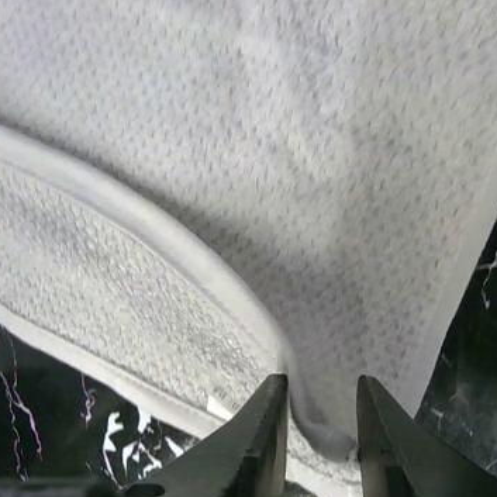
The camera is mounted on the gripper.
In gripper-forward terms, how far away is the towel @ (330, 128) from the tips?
6.2 centimeters
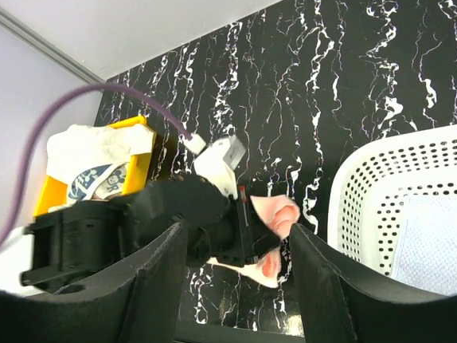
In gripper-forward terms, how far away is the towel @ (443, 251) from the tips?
9.4 centimeters
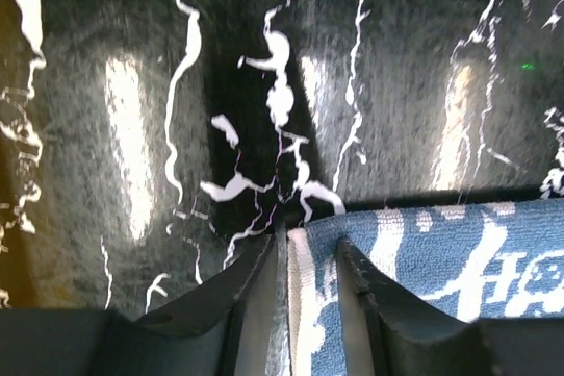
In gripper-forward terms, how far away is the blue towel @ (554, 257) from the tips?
0.6 centimeters
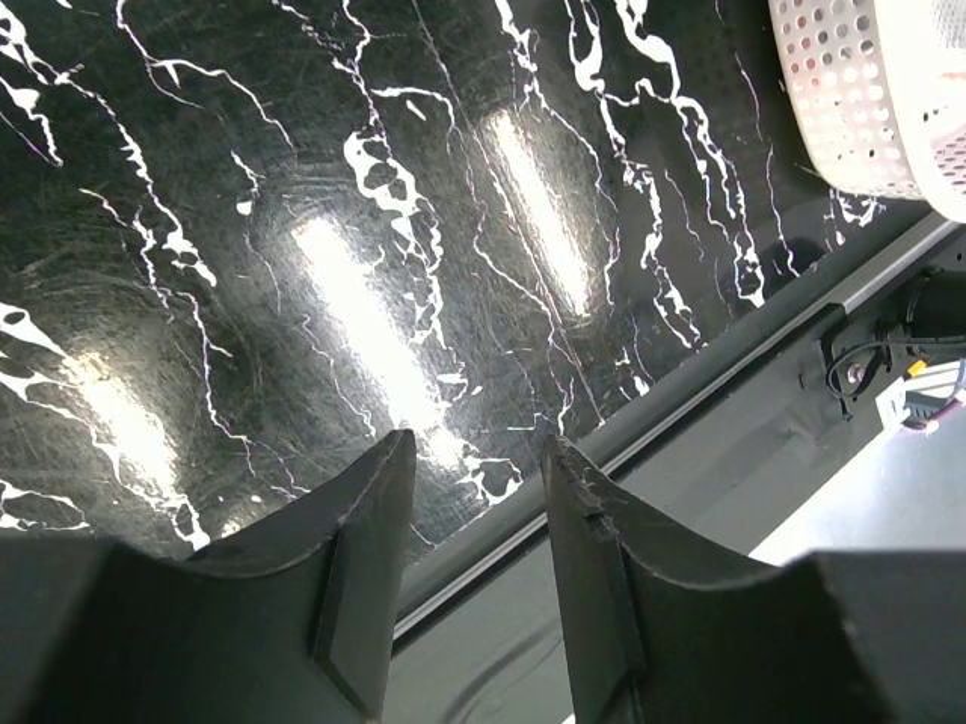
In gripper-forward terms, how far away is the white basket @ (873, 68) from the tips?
23.2 centimeters
